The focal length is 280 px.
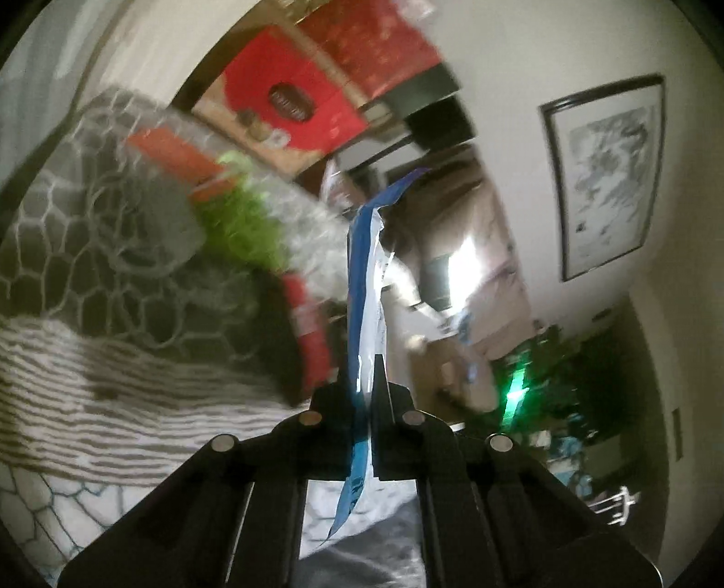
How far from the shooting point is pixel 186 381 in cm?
16.2

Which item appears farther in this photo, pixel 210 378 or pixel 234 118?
pixel 234 118

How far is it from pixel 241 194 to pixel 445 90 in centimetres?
72.4

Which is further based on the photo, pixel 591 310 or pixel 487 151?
pixel 591 310

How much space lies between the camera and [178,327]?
0.170 metres

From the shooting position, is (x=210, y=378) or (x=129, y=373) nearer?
(x=129, y=373)

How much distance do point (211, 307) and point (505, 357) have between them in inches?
106.88

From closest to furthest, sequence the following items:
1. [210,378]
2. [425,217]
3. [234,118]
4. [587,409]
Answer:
1. [210,378]
2. [234,118]
3. [425,217]
4. [587,409]

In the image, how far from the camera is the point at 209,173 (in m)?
0.179

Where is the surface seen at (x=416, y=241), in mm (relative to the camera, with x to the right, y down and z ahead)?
(183, -175, 926)

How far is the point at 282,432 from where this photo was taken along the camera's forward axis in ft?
0.248

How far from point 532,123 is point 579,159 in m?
0.406

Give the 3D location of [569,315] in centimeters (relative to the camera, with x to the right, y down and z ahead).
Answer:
(233.8, 24.8, 256.2)

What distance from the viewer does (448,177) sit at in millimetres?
1117

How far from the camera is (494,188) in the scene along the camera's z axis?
1.098m

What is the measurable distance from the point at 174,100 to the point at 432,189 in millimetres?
1019

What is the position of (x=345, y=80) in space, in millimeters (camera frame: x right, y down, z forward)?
(-38, -492, 519)

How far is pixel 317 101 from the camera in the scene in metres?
0.484

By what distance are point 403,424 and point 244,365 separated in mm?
168

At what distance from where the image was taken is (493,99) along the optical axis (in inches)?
34.37

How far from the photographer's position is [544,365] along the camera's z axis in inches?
109.71

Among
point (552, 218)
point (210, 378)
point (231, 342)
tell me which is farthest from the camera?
point (552, 218)

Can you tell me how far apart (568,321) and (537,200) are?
86.31 inches
